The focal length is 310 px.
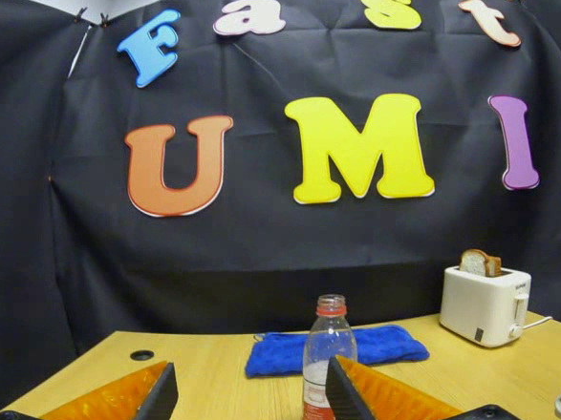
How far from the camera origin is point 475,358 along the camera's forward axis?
395 mm

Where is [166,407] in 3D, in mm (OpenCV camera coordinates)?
(-49, 99, 102)

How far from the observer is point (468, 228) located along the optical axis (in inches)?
24.87

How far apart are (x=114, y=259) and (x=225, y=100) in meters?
0.54

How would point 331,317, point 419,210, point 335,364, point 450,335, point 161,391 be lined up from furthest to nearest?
point 419,210
point 450,335
point 331,317
point 335,364
point 161,391

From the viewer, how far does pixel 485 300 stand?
44.6cm

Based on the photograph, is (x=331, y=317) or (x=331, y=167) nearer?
(x=331, y=317)

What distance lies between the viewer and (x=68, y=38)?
2.367 feet

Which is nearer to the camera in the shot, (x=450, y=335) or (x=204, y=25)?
(x=450, y=335)

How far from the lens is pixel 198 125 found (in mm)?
715

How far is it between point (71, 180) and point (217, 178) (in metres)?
0.42

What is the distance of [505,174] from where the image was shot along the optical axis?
62.4 cm

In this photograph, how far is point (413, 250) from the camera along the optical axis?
0.64m

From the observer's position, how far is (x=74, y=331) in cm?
65.5

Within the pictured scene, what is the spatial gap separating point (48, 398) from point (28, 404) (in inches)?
1.58

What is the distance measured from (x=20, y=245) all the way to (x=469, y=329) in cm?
105.4

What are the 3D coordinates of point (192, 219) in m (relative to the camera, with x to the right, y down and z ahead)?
(-0.200, 0.021, 0.676)
